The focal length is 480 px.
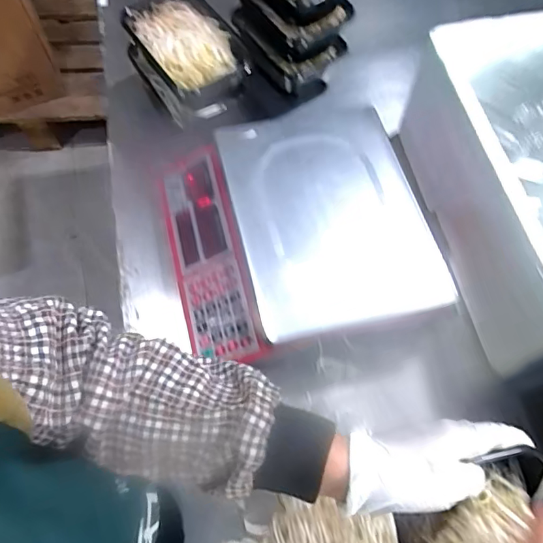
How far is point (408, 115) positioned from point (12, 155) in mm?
1546

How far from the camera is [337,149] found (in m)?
0.621

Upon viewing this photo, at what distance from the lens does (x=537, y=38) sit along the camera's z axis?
0.623 meters

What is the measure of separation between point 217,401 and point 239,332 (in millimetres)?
225

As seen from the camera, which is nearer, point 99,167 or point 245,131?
point 245,131

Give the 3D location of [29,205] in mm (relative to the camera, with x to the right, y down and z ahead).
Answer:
(-845, -232, 1689)

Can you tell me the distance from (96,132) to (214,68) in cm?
118.3

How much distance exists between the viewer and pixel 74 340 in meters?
0.302

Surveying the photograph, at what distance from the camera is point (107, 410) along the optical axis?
30.3 cm

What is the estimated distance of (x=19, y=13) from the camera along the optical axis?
1.167 meters

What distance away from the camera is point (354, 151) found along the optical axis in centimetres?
61.8

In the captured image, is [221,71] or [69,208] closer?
[221,71]

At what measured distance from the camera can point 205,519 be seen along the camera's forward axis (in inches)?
20.82

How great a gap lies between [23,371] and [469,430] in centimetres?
28.7

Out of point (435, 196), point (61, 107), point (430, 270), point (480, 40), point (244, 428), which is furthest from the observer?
point (61, 107)

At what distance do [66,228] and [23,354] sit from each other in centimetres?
150.0

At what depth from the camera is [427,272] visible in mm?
561

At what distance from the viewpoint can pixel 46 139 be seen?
1.724 metres

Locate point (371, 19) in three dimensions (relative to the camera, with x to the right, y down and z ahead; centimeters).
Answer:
(17.4, -43.9, 84.0)

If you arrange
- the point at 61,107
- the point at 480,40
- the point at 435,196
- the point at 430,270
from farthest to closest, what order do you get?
the point at 61,107, the point at 435,196, the point at 480,40, the point at 430,270

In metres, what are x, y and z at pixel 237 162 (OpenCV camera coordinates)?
(-0.043, -0.140, 0.618)

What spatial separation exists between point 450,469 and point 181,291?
15.25 inches

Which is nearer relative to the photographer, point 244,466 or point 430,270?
point 244,466
